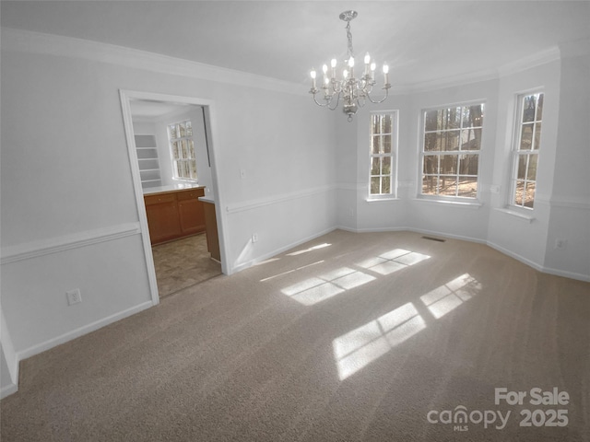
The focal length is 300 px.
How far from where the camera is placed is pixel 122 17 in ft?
6.81

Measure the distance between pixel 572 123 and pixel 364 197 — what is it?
2.81 metres

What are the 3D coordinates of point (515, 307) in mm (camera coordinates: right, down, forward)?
(2071, 808, 2773)

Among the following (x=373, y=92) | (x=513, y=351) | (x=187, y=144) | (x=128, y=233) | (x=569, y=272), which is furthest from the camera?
(x=187, y=144)

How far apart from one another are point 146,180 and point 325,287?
19.7 feet

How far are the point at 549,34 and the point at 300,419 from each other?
152 inches

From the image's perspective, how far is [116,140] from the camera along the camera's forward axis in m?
2.68

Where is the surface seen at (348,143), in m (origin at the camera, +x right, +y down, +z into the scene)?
(0.94, -1.36, 5.17)

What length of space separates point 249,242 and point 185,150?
3651 mm

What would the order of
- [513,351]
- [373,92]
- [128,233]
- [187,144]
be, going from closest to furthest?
1. [513,351]
2. [128,233]
3. [373,92]
4. [187,144]

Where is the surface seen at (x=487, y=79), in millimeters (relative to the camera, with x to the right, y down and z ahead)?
(2668, -1965, 4105)

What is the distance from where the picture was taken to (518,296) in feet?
9.70

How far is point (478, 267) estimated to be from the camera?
3691 millimetres

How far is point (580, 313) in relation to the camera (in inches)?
104

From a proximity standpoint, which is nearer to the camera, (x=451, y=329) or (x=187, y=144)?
(x=451, y=329)

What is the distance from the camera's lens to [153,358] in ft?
7.55

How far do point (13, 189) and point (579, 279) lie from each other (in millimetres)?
5440

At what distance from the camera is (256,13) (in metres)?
2.10

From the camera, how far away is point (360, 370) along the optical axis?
6.83 feet

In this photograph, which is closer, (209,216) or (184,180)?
(209,216)

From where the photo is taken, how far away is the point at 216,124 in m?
3.45

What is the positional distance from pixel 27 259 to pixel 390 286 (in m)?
3.32

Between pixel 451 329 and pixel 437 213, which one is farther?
pixel 437 213
